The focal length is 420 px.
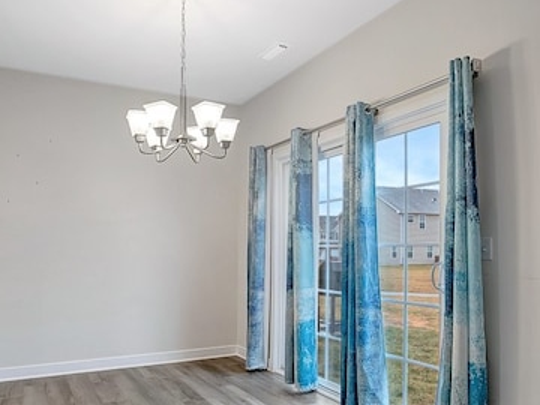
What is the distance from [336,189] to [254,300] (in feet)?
4.73

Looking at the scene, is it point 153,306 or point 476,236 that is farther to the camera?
point 153,306

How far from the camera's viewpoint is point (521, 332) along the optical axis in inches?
92.6

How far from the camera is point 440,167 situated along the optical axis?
2934 mm

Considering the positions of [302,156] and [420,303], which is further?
[302,156]

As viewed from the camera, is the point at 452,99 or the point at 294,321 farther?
the point at 294,321

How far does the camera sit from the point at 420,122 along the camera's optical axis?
3.09 metres

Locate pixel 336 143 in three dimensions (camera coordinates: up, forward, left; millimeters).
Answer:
(489, 3790, -545)

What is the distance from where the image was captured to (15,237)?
373 cm

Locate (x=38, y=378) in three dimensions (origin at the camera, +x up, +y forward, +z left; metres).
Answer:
(-1.70, 3.63, 2.25)

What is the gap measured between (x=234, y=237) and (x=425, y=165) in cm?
255

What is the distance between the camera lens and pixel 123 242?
169 inches

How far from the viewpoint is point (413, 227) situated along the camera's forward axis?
310cm

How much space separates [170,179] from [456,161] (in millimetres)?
3011

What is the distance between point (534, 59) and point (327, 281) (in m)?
2.21

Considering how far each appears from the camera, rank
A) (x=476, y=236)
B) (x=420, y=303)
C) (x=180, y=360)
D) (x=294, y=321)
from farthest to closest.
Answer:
(x=180, y=360) > (x=294, y=321) > (x=420, y=303) > (x=476, y=236)

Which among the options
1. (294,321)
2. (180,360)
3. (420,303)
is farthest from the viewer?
(180,360)

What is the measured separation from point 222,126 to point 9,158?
2419mm

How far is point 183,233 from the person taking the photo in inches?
184

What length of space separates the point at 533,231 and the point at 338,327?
1859mm

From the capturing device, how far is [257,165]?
4.52 meters

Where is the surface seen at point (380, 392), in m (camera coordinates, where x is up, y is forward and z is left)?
(-1.37, 2.99, -0.77)

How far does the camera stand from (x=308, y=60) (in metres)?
4.08
